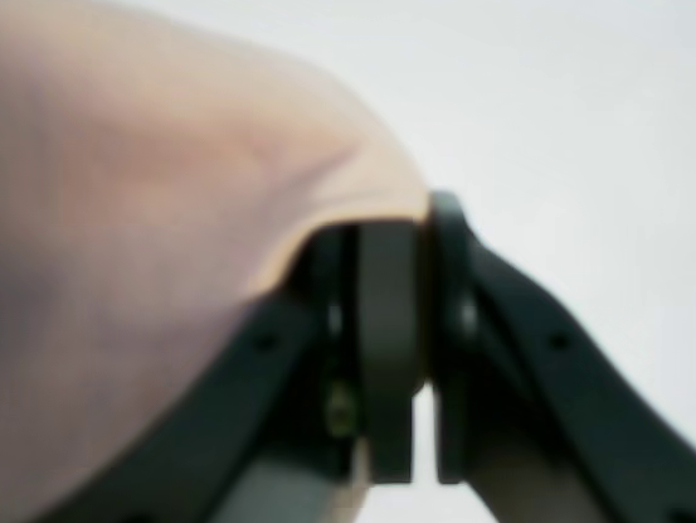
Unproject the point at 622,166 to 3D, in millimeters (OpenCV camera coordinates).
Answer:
(99, -34, 240)

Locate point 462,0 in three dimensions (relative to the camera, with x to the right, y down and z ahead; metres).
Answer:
(0.036, -0.081, 0.214)

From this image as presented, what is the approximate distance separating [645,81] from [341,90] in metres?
0.117

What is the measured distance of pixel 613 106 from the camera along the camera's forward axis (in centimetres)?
23.7

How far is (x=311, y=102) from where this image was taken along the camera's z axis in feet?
0.648

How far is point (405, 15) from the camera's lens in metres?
0.208

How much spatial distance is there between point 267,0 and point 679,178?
0.162m

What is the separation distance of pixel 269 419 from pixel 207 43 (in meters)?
0.139

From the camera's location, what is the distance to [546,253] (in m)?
0.231

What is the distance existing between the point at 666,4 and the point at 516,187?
93 mm

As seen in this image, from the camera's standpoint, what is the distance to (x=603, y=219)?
23.9cm

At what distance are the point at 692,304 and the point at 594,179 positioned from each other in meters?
0.068

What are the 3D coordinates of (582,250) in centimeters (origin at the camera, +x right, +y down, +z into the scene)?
(8.3, -0.4, 23.6)

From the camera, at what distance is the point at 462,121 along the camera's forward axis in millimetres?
216

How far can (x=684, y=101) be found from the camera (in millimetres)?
248

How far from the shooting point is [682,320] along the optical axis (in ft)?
0.836

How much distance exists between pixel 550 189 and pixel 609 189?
0.085 ft

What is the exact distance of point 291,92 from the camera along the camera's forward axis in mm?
196
